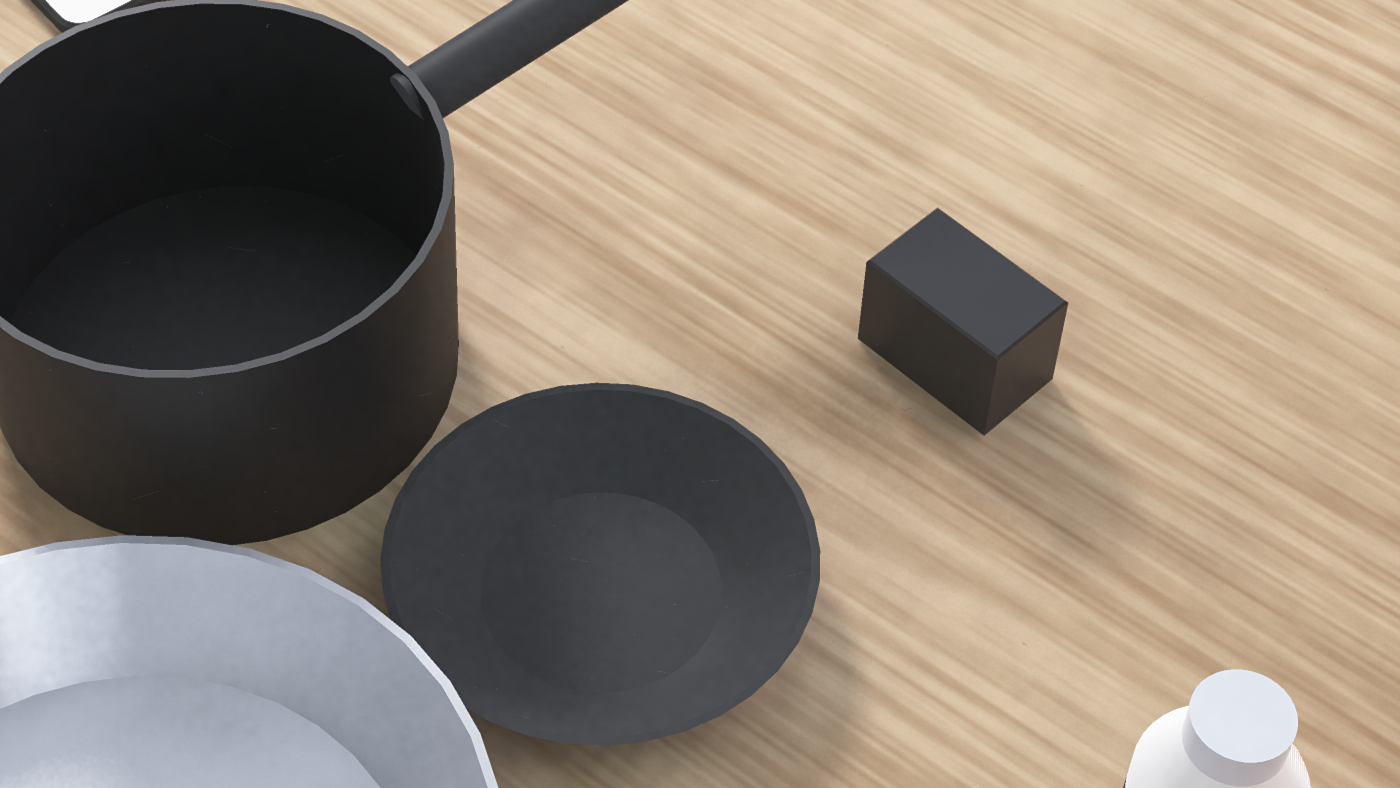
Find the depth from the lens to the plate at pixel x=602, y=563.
35.7 inches
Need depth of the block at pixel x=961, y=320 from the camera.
36.4 inches
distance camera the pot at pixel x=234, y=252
38.9 inches
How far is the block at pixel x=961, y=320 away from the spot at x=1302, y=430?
5.2 inches
